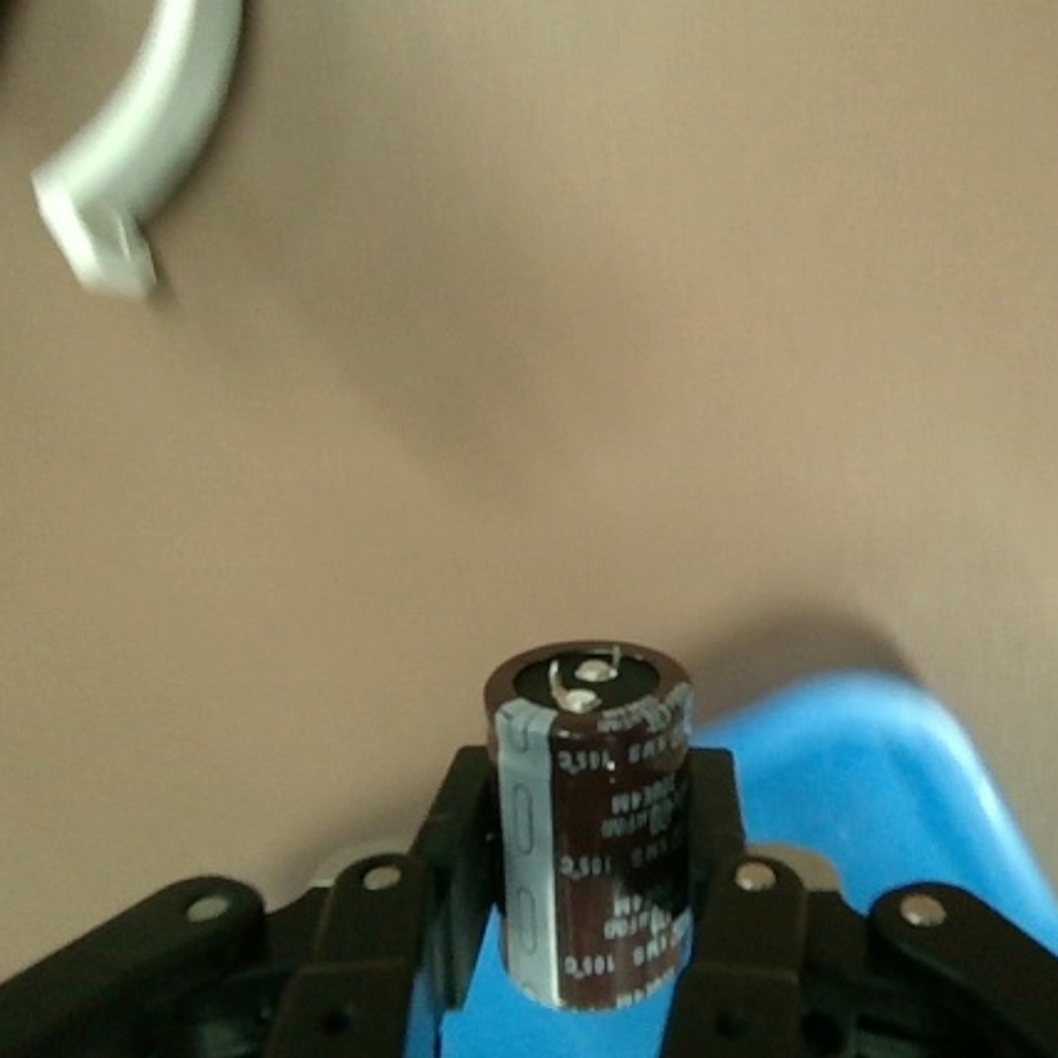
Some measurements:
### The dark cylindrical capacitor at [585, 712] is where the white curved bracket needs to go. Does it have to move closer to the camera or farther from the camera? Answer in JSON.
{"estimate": "closer"}

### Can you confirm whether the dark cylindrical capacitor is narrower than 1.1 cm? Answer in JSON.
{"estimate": false}

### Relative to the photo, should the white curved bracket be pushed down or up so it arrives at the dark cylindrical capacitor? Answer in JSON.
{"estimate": "down"}

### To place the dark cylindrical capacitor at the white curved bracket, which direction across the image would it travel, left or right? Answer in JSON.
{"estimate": "left"}

